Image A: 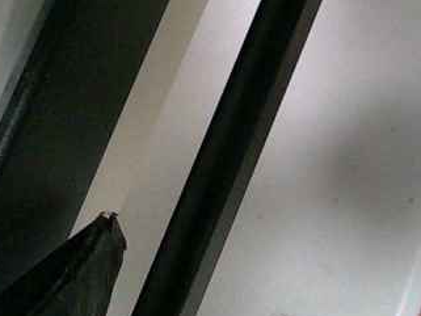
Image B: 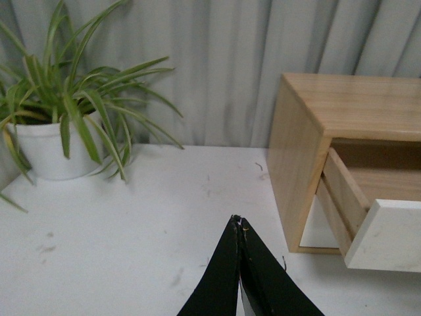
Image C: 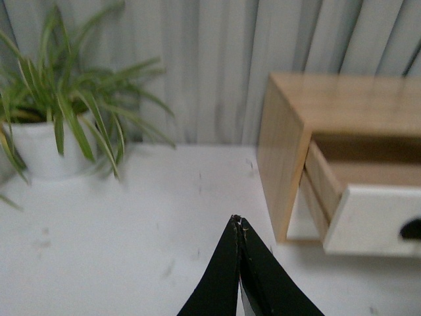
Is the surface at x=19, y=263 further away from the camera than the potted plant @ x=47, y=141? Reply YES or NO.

NO

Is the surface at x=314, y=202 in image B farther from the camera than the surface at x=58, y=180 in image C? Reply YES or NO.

NO

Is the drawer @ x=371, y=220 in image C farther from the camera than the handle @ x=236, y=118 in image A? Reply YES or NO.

YES

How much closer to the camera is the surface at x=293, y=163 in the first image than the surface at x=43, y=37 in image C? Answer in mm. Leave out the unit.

256

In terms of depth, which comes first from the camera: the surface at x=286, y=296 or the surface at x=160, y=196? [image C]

surface at x=286, y=296

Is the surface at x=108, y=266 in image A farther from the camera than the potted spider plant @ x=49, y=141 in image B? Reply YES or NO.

NO

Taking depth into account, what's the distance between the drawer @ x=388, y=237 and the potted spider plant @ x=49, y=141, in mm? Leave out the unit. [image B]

526

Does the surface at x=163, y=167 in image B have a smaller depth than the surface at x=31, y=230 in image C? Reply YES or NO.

NO

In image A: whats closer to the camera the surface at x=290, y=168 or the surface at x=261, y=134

surface at x=261, y=134

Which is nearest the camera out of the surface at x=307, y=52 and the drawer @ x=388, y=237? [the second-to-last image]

drawer @ x=388, y=237

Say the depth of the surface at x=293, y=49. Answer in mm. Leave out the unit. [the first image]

92

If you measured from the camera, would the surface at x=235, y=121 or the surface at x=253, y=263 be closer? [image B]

surface at x=253, y=263

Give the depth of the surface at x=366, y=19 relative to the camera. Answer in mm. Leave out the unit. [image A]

243

